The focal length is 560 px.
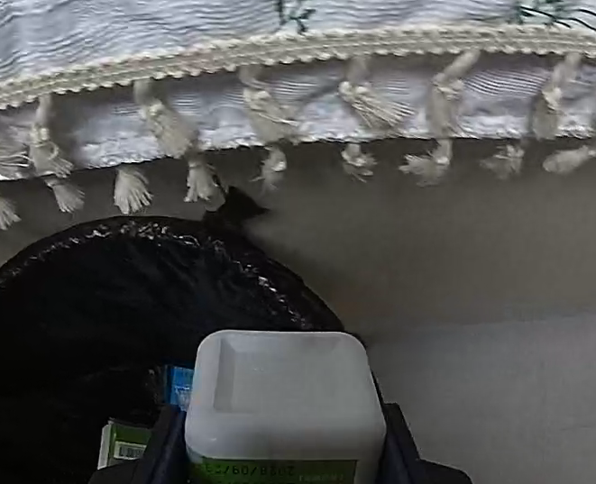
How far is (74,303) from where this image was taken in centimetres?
37.0

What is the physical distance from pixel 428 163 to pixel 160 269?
212mm

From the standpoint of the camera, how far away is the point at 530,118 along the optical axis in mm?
172

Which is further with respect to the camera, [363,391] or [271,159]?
[271,159]

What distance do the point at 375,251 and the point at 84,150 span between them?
243 mm

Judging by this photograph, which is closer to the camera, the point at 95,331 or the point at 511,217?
the point at 511,217

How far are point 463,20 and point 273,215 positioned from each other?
0.199m

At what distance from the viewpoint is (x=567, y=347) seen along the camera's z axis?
0.876 metres

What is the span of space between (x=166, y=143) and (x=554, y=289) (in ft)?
1.387

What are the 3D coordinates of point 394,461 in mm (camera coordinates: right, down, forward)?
(18, 40, 96)

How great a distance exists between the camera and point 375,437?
0.332ft

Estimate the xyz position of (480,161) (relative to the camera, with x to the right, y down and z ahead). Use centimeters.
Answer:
(7.2, -3.2, 21.1)

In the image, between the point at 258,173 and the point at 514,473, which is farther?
the point at 514,473

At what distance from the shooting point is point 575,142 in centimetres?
19.1

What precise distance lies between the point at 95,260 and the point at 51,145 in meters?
0.185

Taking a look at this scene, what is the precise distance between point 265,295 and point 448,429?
66.8 centimetres

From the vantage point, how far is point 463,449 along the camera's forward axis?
847 mm

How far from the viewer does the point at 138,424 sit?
1.599ft

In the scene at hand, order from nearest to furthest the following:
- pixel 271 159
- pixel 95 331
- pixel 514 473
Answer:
pixel 271 159 < pixel 95 331 < pixel 514 473

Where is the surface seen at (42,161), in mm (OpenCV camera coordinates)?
(-85, -28, 172)

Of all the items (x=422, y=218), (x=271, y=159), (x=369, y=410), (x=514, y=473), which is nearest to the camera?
(x=369, y=410)

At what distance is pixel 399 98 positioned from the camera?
0.167m

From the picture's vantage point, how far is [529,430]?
33.30 inches
